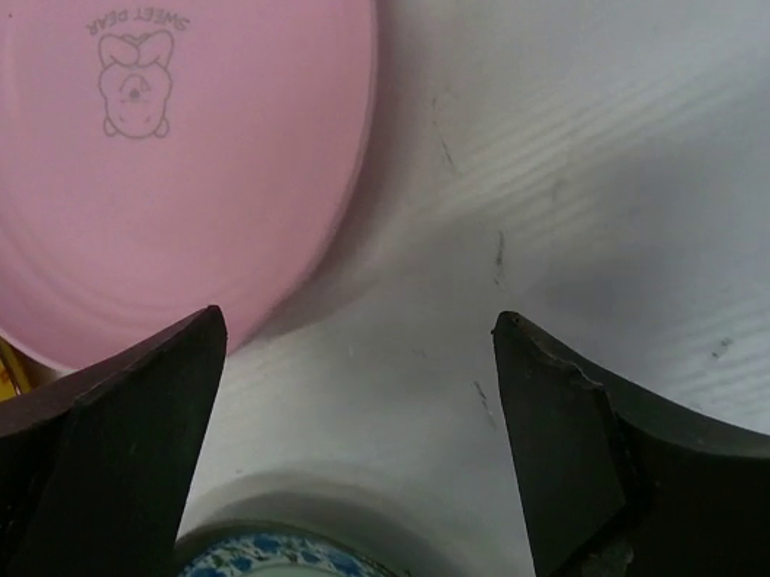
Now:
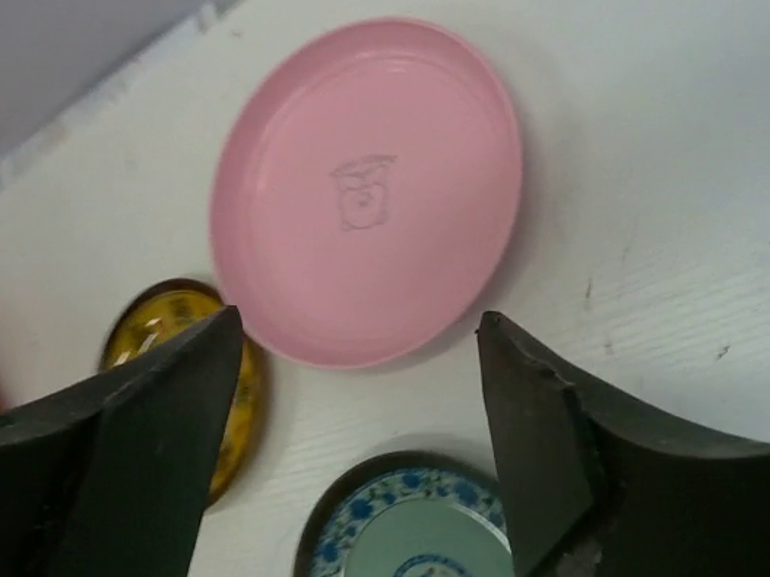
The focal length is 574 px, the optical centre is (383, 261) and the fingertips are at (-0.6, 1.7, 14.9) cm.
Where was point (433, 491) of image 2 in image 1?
[298, 557]
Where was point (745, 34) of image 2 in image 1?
out of view
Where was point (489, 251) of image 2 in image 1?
[333, 182]
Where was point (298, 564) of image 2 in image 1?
out of view
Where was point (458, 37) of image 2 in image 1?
out of view
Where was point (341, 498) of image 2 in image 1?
[178, 570]
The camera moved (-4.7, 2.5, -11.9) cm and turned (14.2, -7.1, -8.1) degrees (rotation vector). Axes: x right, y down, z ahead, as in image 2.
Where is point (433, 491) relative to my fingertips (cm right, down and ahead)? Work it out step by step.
Same point in image 1: (298, 557)
Lens distortion: small
Corrected for the turn = (298, 557) rotated by (-14.2, 7.1, 8.1) degrees = (303, 747)
Parallax in y = 747 − 491 = 256 px
Pixels from centre = 747 − 261 = 486 px
Depth = (focal length × move down − pixels from centre × move ahead) ÷ parallax = (574 × 2.5 − 486 × (-11.9)) ÷ 256 = (1435 − (-5783.4)) ÷ 256 = 7218.4 ÷ 256 = 28.2 cm
Right of the camera = (x − centre x) × depth ÷ focal length = (433 − 383) × 28.2 ÷ 574 = 2.5 cm
Down from the camera = (y − centre y) × depth ÷ focal length = (491 − 261) × 28.2 ÷ 574 = 11.3 cm
Offset = (right, down, depth) − fingertips = (2.5, 11.3, 28.2) − (-0.6, 1.7, 14.9) = (3.1, 9.6, 13.3) cm
Between the fingers? no
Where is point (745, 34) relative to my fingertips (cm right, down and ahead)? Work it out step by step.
Same point in image 1: out of view, so can't triangulate
Estimated depth ≈ 25.9 cm
Right of the camera ≈ 16.6 cm
Down from the camera ≈ -10.4 cm
Offset = (right, down, depth) − fingertips = (16.6, -10.4, 25.9) − (-0.6, 1.7, 14.9) = (17.2, -12.1, 11.0) cm
Between the fingers? no
